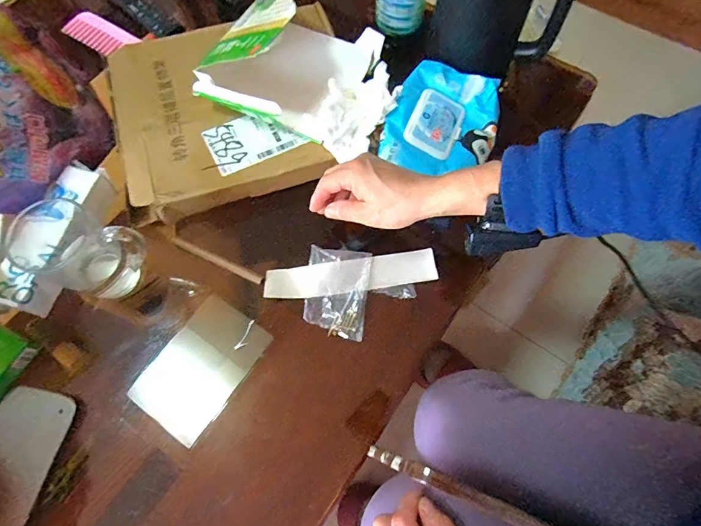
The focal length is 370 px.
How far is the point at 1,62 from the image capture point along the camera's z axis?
43.1 centimetres

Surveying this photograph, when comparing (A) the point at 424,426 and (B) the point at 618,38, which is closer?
(A) the point at 424,426

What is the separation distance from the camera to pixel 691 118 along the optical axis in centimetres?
27.3

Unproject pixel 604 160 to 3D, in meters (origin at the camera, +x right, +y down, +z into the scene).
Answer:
(0.200, -0.080, 0.298)

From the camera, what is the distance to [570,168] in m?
0.311

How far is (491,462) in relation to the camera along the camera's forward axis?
358 millimetres

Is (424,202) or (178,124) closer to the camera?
(424,202)

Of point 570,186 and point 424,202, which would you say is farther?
point 424,202

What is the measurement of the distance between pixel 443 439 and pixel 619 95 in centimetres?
198.0

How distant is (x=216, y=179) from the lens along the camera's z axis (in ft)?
1.550

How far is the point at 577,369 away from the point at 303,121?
2.024 feet

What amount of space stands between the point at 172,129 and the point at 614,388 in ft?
2.311

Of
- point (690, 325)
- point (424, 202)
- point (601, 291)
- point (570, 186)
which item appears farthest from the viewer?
point (601, 291)

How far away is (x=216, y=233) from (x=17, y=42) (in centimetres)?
40.2

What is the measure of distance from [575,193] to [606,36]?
165.6cm

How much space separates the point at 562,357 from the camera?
0.874 meters

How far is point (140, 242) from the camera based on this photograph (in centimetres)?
39.5

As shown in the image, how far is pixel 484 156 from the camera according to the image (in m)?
0.482

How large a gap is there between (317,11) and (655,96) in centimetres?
174.7

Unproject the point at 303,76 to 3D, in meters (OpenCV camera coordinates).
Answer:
(-0.070, -0.274, 0.573)

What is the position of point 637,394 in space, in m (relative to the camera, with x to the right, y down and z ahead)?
(0.387, 0.179, 0.493)

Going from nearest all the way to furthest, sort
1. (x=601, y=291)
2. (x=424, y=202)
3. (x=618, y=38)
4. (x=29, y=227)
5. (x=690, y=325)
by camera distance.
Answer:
(x=424, y=202), (x=29, y=227), (x=690, y=325), (x=601, y=291), (x=618, y=38)

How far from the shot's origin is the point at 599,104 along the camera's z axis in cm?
181.5
